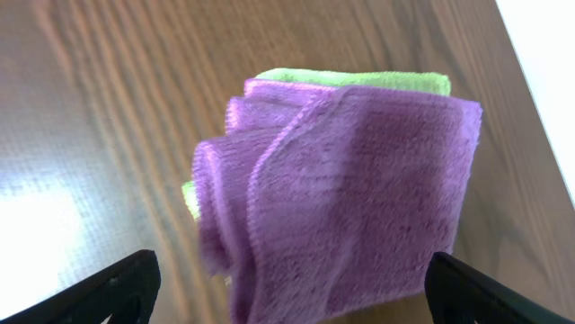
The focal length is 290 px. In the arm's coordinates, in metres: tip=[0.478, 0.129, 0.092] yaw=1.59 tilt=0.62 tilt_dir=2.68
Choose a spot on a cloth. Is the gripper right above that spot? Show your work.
Cloth: at (330, 192)
Where the gripper would land: (266, 248)
Error right in the picture ≈ 0.031 m
Error up in the picture ≈ 0.023 m
Picture right, in the arm's axes = (cos(yaw), sin(yaw)) = (cos(1.59), sin(1.59)) = (-0.019, 1.000)
Picture up, in the arm's axes = (-sin(yaw), cos(yaw)) = (-1.000, -0.019)
Move = error right · picture right + error up · picture up = 0.031 · (-0.019, 1.000) + 0.023 · (-1.000, -0.019) = (-0.024, 0.031) m
New position = tip + move = (0.478, 0.129) + (-0.024, 0.031) = (0.454, 0.160) m
Distance to move = √((-0.024)² + 0.031²) = 0.039 m
Lined up (within 0.02 m)? 0.039 ≥ 0.02, so no
